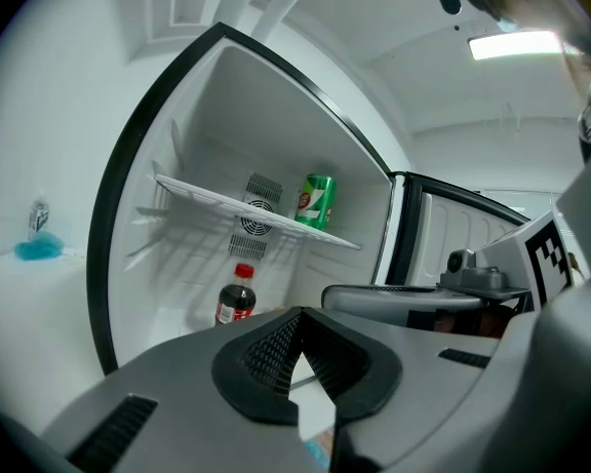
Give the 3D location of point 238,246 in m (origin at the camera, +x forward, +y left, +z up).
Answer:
(0.343, 0.130, -0.024)

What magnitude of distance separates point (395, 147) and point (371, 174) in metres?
1.789

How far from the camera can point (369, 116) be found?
1095 mm

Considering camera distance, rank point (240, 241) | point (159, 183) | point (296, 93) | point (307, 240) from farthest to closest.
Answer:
point (307, 240) > point (240, 241) > point (296, 93) > point (159, 183)

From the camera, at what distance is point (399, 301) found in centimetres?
7.5

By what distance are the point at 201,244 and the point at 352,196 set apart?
36.0cm

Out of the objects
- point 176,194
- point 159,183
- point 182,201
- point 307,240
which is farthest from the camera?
point 307,240

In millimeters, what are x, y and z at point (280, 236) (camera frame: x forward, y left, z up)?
(402, 39, 0)

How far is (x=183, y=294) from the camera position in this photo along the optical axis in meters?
0.280

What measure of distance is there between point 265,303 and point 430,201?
0.461m

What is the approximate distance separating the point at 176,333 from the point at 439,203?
22.52 inches

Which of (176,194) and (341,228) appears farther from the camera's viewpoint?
(341,228)

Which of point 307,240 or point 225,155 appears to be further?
point 307,240

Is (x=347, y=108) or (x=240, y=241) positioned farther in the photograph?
(x=347, y=108)

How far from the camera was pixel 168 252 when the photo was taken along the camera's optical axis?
0.256 meters

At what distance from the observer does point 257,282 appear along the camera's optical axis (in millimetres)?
381

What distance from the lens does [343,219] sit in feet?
1.213

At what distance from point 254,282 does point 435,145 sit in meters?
3.350

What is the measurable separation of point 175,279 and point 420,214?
0.508 metres

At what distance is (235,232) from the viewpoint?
13.14 inches

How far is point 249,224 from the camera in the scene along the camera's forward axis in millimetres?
337

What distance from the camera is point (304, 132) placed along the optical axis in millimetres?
221

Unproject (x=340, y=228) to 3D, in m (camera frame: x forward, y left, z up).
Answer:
(0.372, -0.110, 0.020)
